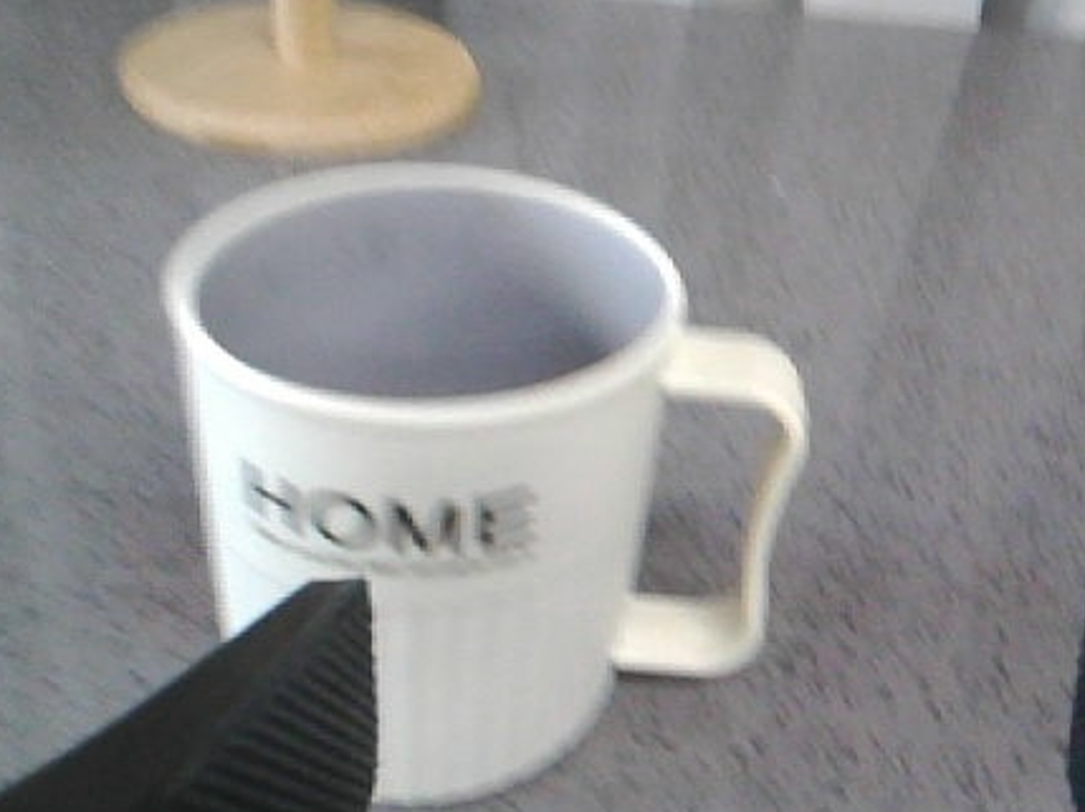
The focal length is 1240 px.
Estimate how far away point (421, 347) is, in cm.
26.2
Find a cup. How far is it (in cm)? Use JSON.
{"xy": [436, 355], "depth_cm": 26.4}
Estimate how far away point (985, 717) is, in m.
0.27
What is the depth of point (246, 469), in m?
0.19
